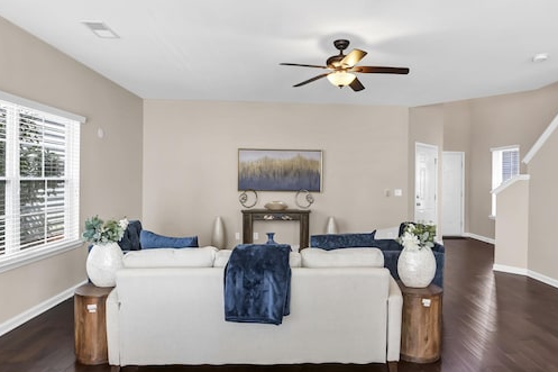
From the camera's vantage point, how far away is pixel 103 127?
5.48 metres

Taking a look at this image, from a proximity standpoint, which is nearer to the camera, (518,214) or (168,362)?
(168,362)

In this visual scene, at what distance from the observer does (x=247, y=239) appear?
6.50 m

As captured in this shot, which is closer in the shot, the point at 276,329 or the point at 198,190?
the point at 276,329

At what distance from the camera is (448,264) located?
5986 mm

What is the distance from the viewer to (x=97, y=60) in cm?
471

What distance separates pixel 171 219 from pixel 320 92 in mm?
3382

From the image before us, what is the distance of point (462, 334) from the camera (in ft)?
10.8

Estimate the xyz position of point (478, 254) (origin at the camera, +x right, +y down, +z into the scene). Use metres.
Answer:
(3.68, 1.26, 6.73)

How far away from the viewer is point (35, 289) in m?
4.04

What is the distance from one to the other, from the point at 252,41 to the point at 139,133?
3.55 meters

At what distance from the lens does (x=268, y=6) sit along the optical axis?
314 centimetres

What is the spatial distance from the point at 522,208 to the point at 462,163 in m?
3.68

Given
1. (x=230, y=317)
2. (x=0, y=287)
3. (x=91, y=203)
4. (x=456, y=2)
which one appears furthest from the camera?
(x=91, y=203)

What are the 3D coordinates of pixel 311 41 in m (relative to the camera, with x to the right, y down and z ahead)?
(0.33, -1.45, 3.84)

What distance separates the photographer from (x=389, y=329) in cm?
252

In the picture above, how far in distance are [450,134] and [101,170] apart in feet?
24.3

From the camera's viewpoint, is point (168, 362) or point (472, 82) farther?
point (472, 82)

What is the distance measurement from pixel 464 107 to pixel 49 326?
8886 mm

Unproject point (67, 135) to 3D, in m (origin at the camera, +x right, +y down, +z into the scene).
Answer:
(-2.46, -0.59, 4.70)

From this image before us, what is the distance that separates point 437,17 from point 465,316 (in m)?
2.87

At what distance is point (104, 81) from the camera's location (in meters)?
5.49

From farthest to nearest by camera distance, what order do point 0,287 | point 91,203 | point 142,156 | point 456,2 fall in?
point 142,156 → point 91,203 → point 0,287 → point 456,2
